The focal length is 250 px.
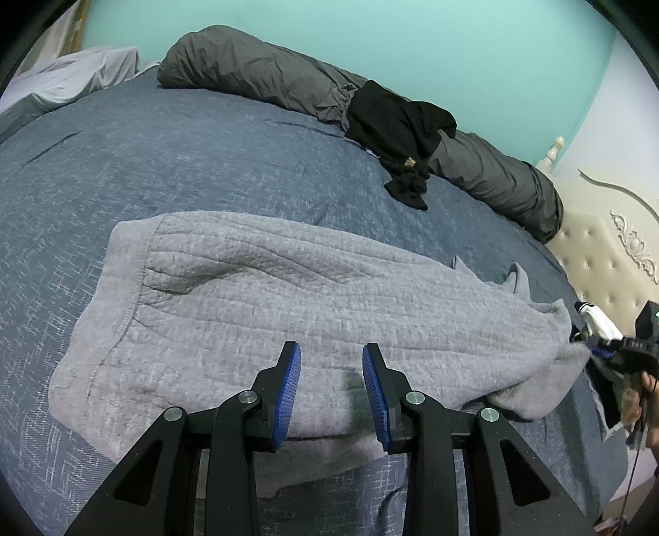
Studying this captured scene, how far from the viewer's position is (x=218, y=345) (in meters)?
0.13

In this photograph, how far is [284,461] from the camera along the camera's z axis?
0.333 feet

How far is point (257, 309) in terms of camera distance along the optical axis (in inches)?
6.07

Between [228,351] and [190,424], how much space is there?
7.2 cm

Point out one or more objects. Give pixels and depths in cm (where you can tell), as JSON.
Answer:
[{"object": "grey knit garment", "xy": [288, 313], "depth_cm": 15.8}, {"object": "blue bed", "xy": [124, 157]}, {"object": "black garment", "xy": [396, 128], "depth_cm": 64.4}]

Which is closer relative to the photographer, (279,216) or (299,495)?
(299,495)

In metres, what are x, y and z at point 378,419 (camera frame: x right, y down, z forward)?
(0.016, 0.047, 0.075)

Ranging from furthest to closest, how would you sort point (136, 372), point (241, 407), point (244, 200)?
1. point (244, 200)
2. point (136, 372)
3. point (241, 407)

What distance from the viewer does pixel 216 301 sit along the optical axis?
152mm

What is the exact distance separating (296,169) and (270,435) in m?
0.40

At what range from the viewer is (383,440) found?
6.5 centimetres

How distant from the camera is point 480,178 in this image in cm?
76.2

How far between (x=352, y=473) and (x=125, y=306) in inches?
7.76

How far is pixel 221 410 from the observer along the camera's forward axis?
67mm

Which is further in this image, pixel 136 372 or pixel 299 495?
pixel 299 495

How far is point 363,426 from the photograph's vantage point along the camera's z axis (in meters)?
0.11

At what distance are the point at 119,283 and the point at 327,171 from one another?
388mm

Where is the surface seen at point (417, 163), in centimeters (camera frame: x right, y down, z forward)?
(25.2, -34.0, 64.4)
